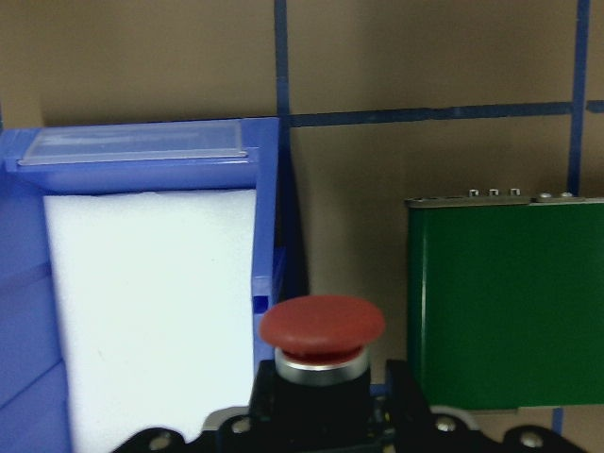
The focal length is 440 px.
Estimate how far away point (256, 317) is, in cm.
23.9
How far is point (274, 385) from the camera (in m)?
0.14
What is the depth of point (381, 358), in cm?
39.0
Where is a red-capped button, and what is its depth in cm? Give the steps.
Pixel: (313, 327)
Endpoints: (260, 328), (383, 328)
Apparent size = 383 - 260 = 123 px
Real size ≈ 4.2 cm
Distance = focal length · real size / apparent size = 440 · 4.2 / 123 = 15.0 cm
